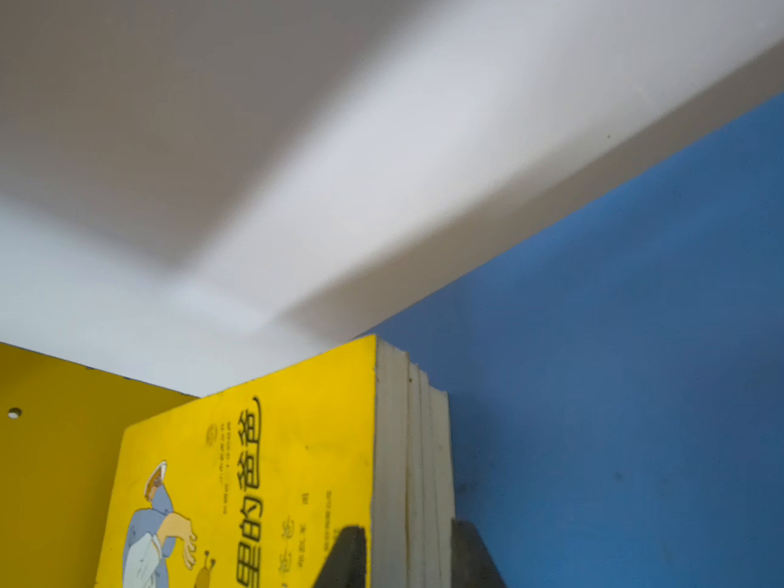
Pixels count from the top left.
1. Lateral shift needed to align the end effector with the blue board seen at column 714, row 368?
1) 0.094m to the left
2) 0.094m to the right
2)
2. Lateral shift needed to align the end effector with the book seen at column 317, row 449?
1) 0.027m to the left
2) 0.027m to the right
1)
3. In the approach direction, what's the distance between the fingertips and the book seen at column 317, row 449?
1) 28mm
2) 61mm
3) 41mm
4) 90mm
3)
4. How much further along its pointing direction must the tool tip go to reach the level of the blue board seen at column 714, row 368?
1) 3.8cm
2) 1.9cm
1)
